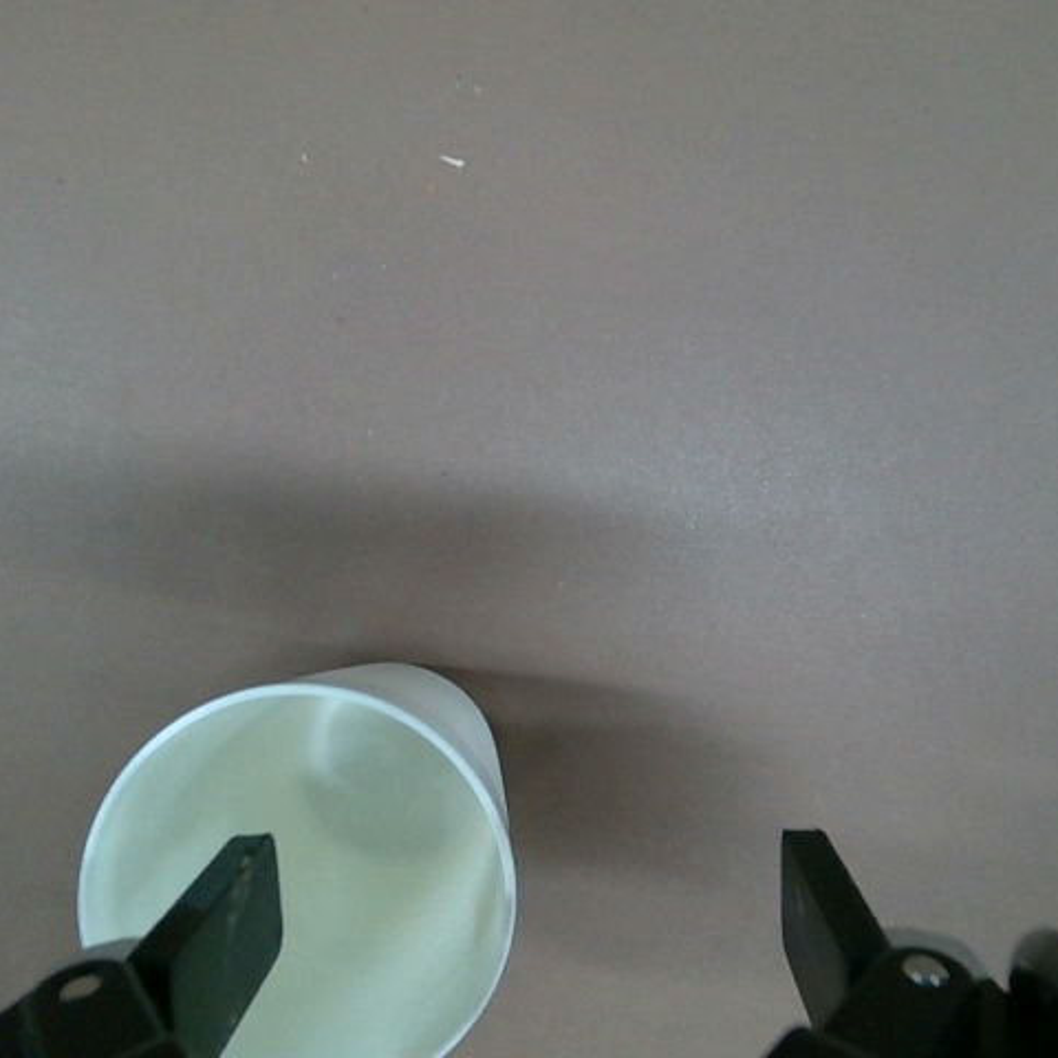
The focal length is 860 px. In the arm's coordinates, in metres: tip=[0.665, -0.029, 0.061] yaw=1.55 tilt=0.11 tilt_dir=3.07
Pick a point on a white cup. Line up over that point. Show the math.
White cup: pixel (366, 765)
Going straight down, the gripper lands at: (528, 843)
Offset right in the image ≈ -0.046 m
Offset up in the image ≈ -0.002 m
Image right, in the arm's axes = (cos(yaw), sin(yaw)) = (cos(1.55), sin(1.55)) = (0.021, 1.000)
Image up, in the arm's axes = (-sin(yaw), cos(yaw)) = (-1.000, 0.021)
Move = offset right × image right + offset up × image up = -0.046 × (0.021, 1.000) + (-0.002) × (-1.000, 0.021) = (0.001, -0.046) m
Target = tip + move = (0.665, -0.029) + (0.001, -0.046) = (0.666, -0.075) m
Length of the move = √(0.001² + (-0.046)²) = 0.046 m
Already lined up (within 0.02 m)? 0.046 ≥ 0.02, so no
